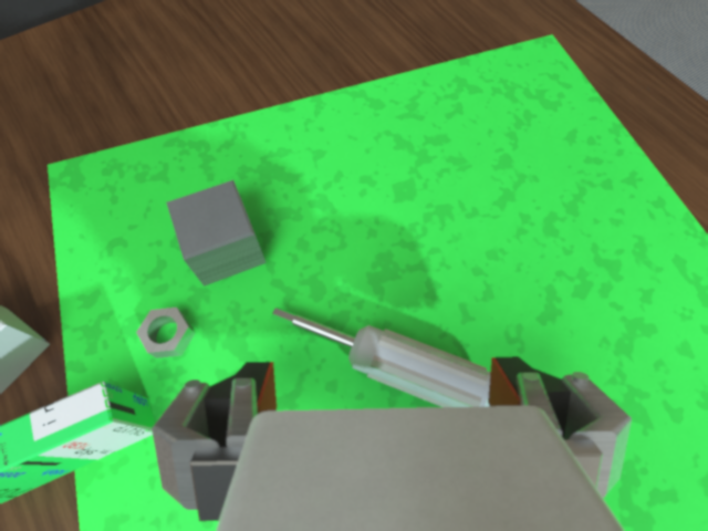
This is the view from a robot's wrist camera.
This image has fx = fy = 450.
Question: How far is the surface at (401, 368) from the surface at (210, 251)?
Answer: 0.093 m

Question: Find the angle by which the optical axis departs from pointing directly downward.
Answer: 25°

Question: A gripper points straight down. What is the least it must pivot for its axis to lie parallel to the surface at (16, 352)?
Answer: 0°

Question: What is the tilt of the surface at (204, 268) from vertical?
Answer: 0°

